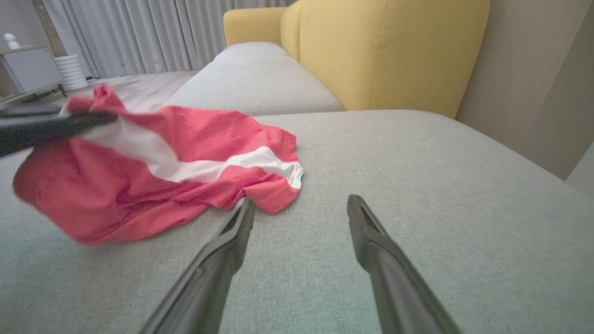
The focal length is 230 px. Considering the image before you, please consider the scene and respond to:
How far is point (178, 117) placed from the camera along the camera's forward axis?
260 millimetres

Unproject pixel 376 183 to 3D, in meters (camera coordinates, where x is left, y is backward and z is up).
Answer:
(-0.090, -0.261, 0.002)

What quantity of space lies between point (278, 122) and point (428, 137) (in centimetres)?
25.1

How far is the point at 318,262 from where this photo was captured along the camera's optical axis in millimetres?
186

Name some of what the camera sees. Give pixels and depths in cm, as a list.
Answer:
- yellow backrest [395,51]: 54.2 cm
- garment [186,135]: 25.5 cm

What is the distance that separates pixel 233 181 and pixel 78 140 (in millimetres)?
121

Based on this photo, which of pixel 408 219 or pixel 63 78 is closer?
pixel 408 219

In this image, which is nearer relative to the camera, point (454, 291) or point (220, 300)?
point (220, 300)

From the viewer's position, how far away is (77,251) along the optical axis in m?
0.193

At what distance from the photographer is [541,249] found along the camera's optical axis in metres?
0.193

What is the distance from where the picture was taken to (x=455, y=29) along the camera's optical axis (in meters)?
0.526

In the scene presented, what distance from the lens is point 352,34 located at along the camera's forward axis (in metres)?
0.629

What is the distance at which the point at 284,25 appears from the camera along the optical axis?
2109 millimetres

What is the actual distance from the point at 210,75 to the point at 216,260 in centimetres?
102.4

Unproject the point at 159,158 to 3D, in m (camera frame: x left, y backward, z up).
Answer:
(0.129, -0.214, 0.026)

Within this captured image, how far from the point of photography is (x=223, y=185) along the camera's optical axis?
0.214 metres

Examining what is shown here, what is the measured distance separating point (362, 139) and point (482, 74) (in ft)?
1.649

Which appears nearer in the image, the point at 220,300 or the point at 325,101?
the point at 220,300
